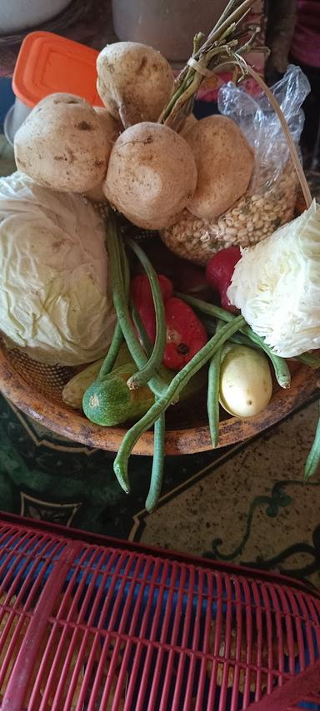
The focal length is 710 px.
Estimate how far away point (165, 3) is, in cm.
81.4
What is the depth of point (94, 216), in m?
0.662
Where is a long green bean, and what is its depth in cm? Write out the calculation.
Position in the image: (157, 431)
Endpoints: (133, 305), (155, 508)
Span in pixels = √((155 - 133)² + (508 - 305)²) = 204 px
Real span ≈ 17.4 cm
Distance from the camera = focal length × real span / span in pixels = 710 × 17.4 / 204 = 60.6 cm
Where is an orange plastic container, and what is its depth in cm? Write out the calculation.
Position in the image: (54, 69)
Endpoints: (15, 66), (96, 72)
Span in pixels = √((96 - 15)² + (72 - 66)²) = 81 px
Real span ≈ 8.6 cm
Distance from the camera = focal length × real span / span in pixels = 710 × 8.6 / 81 = 75.4 cm
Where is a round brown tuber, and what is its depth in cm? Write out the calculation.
Position in the image: (150, 175)
Endpoints: (150, 229), (151, 123)
Span in pixels = √((151 - 150)² + (229 - 123)²) = 106 px
Real span ≈ 8.6 cm
Distance from the camera = focal length × real span / span in pixels = 710 × 8.6 / 106 = 57.6 cm
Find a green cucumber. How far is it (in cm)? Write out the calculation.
Position in the image: (126, 400)
Endpoints: (82, 406), (206, 378)
Span in pixels = √((206 - 82)² + (406 - 378)²) = 127 px
Real span ≈ 10.7 cm
Distance from the camera = focal length × real span / span in pixels = 710 × 10.7 / 127 = 59.8 cm
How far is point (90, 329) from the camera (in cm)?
65.5
